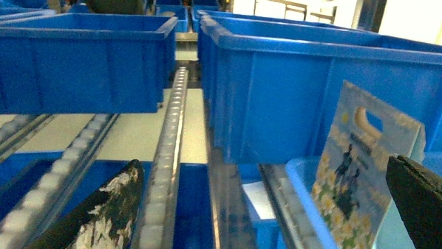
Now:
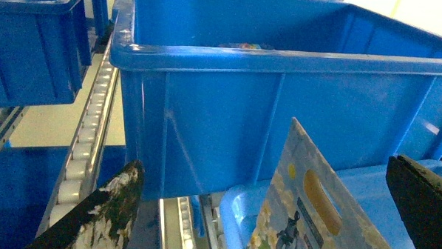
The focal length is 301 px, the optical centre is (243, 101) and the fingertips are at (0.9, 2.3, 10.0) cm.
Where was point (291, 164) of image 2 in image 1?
[344, 112]
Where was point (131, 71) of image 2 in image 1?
[231, 50]
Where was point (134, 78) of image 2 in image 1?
[231, 57]
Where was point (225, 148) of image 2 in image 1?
[290, 120]
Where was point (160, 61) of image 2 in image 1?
[251, 43]
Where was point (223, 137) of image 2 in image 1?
[289, 110]
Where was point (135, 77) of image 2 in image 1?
[232, 56]
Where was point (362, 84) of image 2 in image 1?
[396, 72]
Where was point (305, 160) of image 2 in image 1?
[354, 103]
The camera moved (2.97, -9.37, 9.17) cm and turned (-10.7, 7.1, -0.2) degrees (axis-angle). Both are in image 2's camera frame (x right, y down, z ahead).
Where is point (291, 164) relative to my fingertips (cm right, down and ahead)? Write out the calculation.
Match in image 1: (344, 112)
Lens distortion: small
Without the rotation = (344, 112) rotated by (10.7, -7.1, 0.2) degrees = (305, 56)
Shift in y = 56 - 164 = -108 px
Pixels from centre = 56 - 101 = -45 px
Depth = (focal length × move down - pixels from centre × move ahead) / shift = (301 × (-9.37) - (-45) × 9.17) / (-108) = (-2820.37 - (-412.65)) / (-108) = -2407.72 / (-108) = 22.3 cm
Right of the camera = (x - centre x) × depth / focal length = (291 - 243) × 22.3 / 301 = 3.6 cm
Down from the camera = (y - centre y) × depth / focal length = (164 - 101) × 22.3 / 301 = 4.7 cm
From the fingertips = (right, down, depth) - fingertips = (3.6, 4.7, 22.3) - (0.9, 2.3, 10.0) = (2.7, 2.4, 12.3) cm
If I closed now, would that point be between the fingertips? no
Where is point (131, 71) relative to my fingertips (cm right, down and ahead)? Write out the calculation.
Match in image 1: (231, 50)
Lens distortion: small
Without the rotation = (231, 50) rotated by (10.7, -7.1, 0.2) degrees = (192, -12)
Shift in y = -12 - 71 = -83 px
Pixels from centre = -12 - 101 = -113 px
Depth = (focal length × move down - pixels from centre × move ahead) / shift = (301 × (-9.37) - (-113) × 9.17) / (-83) = (-2820.37 - (-1036.21)) / (-83) = -1784.16 / (-83) = 21.5 cm
Right of the camera = (x - centre x) × depth / focal length = (131 - 243) × 21.5 / 301 = -8.0 cm
Down from the camera = (y - centre y) × depth / focal length = (71 - 101) × 21.5 / 301 = -2.1 cm
From the fingertips = (right, down, depth) - fingertips = (-8.0, -2.1, 21.5) - (0.9, 2.3, 10.0) = (-8.9, -4.4, 11.5) cm
If I closed now, would that point be between the fingertips? no
